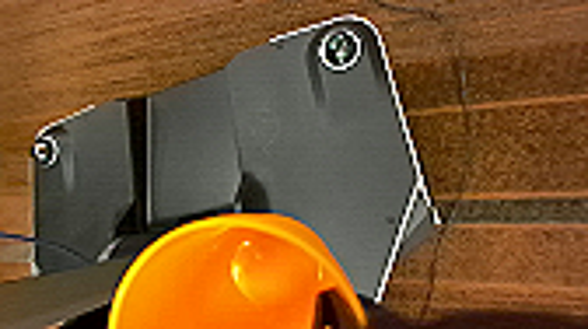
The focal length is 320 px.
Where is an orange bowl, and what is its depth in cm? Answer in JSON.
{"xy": [232, 271], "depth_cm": 15.1}
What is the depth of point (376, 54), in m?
0.418
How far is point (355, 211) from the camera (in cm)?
40.0
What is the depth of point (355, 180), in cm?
40.7
